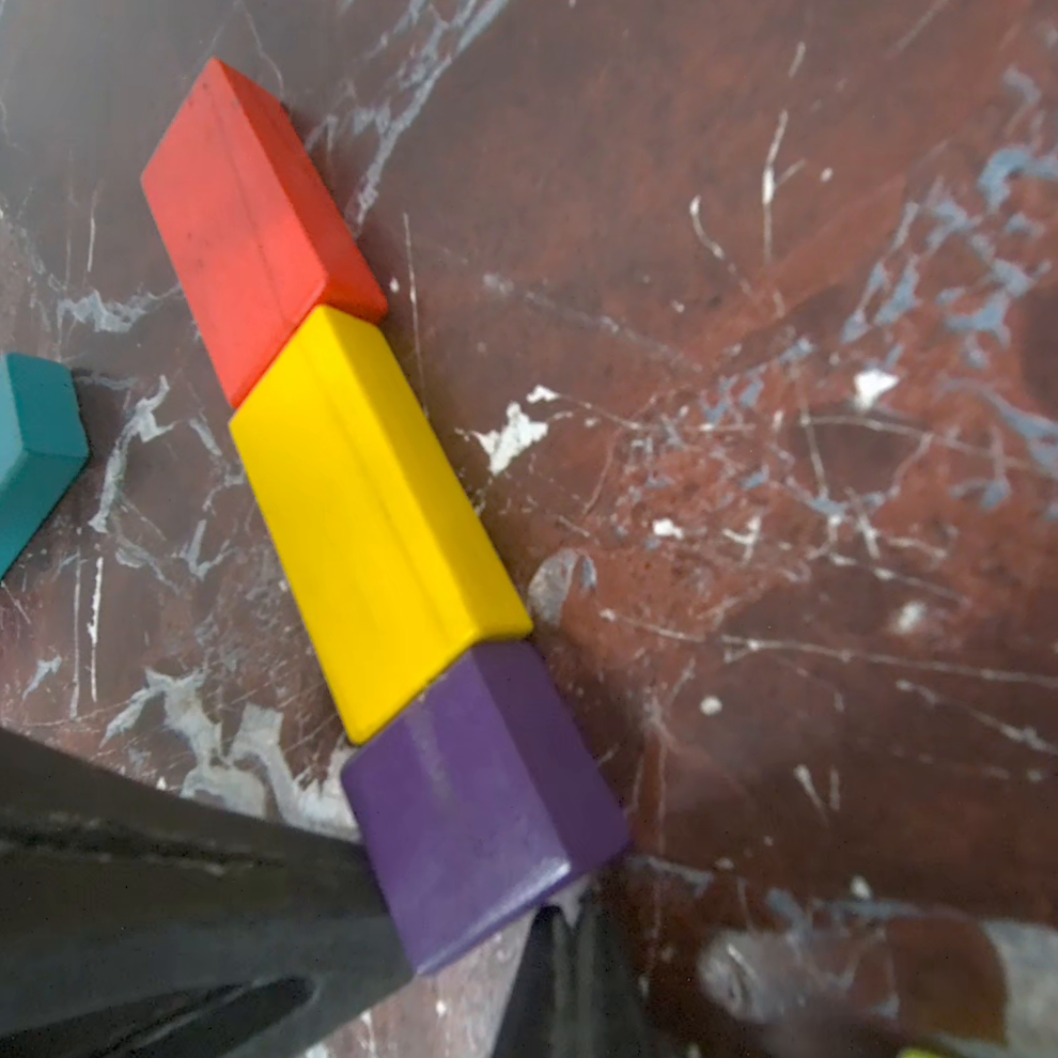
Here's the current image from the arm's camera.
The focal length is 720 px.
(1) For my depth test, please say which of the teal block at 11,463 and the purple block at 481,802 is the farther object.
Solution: The teal block.
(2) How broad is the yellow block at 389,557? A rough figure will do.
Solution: About 3cm.
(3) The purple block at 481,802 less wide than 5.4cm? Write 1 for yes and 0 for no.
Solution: 1
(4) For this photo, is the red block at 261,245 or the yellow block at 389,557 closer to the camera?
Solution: The yellow block.
